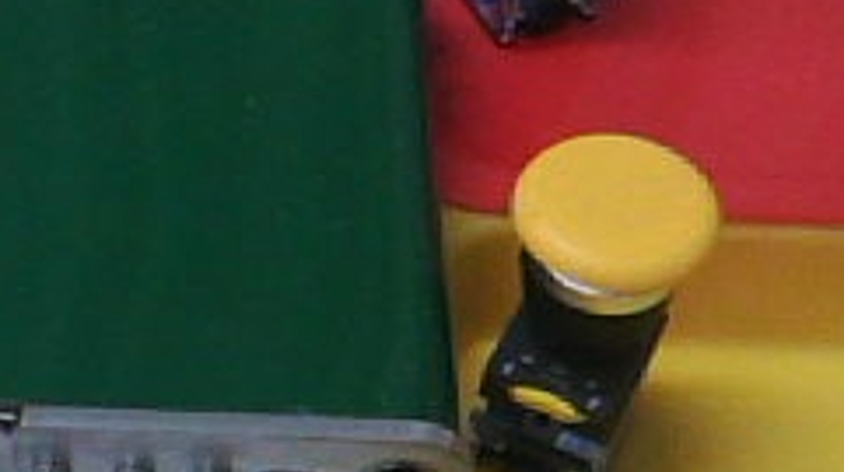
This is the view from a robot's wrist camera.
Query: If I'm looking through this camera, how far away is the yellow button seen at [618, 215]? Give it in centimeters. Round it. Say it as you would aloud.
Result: Thirty-two centimetres.
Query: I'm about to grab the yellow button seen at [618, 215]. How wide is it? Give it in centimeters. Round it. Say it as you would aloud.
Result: Four centimetres.
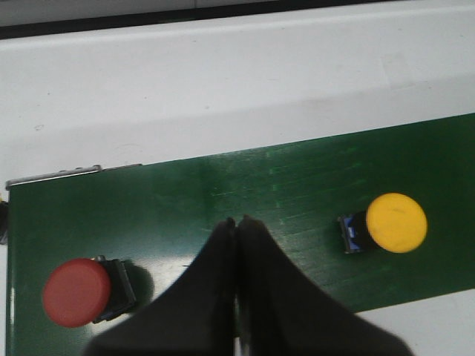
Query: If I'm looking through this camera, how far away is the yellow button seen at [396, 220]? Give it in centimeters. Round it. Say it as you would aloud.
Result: Twenty-four centimetres.
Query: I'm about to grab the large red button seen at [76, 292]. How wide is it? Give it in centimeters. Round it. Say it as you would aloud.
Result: Four centimetres.
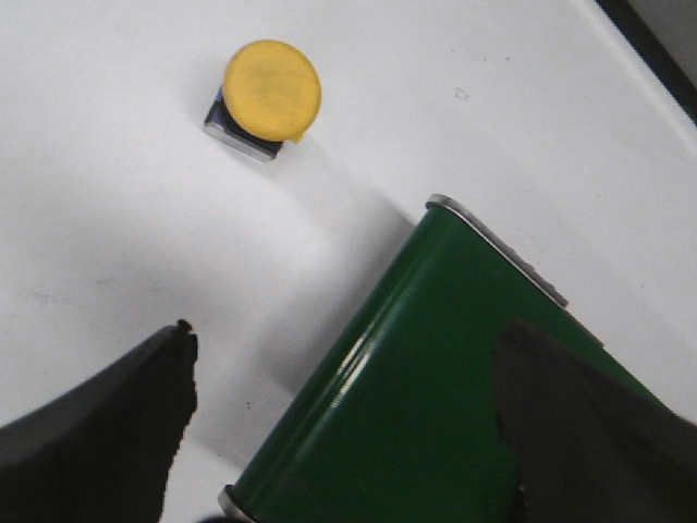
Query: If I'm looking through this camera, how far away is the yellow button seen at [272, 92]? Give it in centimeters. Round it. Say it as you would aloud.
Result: Twenty-one centimetres.
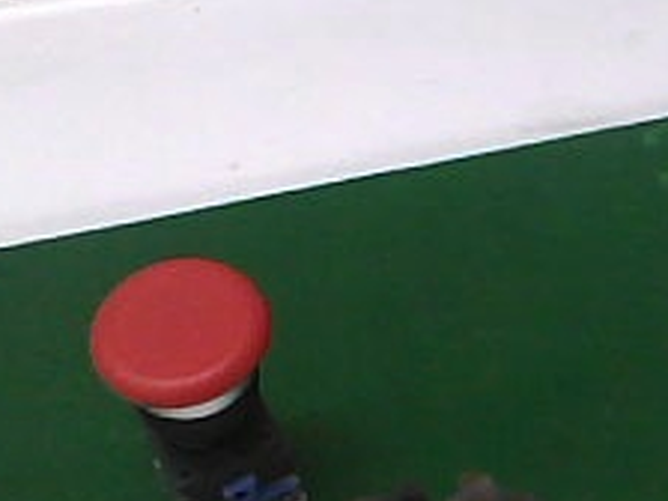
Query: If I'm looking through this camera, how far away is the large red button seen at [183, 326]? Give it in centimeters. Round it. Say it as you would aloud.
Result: Thirty-one centimetres.
